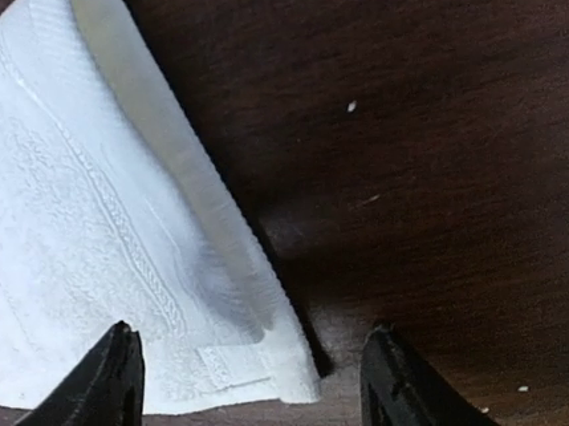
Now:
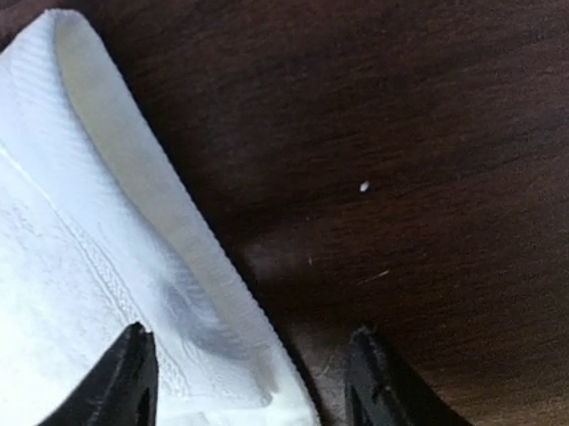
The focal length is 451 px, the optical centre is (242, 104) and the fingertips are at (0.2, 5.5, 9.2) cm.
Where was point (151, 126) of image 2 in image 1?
[155, 56]
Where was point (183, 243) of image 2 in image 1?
[181, 166]
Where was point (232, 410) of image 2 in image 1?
[226, 346]
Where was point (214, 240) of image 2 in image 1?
[210, 164]
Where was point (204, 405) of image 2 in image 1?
[199, 340]
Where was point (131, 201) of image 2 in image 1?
[134, 124]
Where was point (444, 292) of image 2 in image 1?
[438, 220]
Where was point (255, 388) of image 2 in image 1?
[248, 323]
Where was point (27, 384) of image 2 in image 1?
[32, 325]
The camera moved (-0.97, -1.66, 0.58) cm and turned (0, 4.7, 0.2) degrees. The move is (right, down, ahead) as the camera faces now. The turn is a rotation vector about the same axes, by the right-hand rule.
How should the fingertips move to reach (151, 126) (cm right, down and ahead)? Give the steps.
Match in image 1: (155, 56)
Lens distortion: small
With the camera's turn undone = (155, 56) rotated by (0, -4.7, -0.2) degrees = (116, 55)
Shift in y = 55 - 126 = -71 px
Pixels from centre = 55 - 104 = -49 px
Depth = (focal length · move down - pixels from centre · move ahead) / shift = (451 · (-1.66) - (-49) · 0.58) / (-71) = (-748.66 - (-28.42)) / (-71) = -720.24 / (-71) = 10.1 cm
Right of the camera = (x - centre x) · depth / focal length = (151 - 242) · 10.1 / 451 = -2.0 cm
Down from the camera = (y - centre y) · depth / focal length = (126 - 104) · 10.1 / 451 = 0.5 cm
From the fingertips = (right, down, depth) - fingertips = (-2.0, 0.5, 10.1) - (0.2, 5.5, 9.2) = (-2.2, -5.0, 0.9) cm
Between the fingers? no
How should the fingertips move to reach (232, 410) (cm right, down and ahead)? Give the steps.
Match in image 1: (226, 346)
Lens distortion: too large to triangulate
Estimated depth ≈ 9.7 cm
Right of the camera ≈ -0.3 cm
Down from the camera ≈ 7.8 cm
From the fingertips = (right, down, depth) - fingertips = (-0.3, 7.8, 9.7) - (0.2, 5.5, 9.2) = (-0.5, 2.3, 0.5) cm
Between the fingers? no
